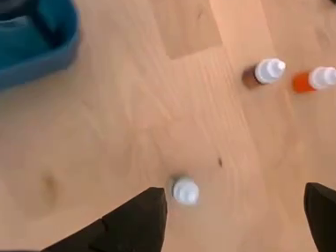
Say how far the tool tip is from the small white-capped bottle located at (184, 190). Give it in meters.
About 0.101 m.

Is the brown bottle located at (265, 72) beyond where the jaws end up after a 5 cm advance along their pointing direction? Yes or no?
Yes

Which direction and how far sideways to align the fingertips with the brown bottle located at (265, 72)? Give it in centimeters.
Something like 3.0 cm to the right.

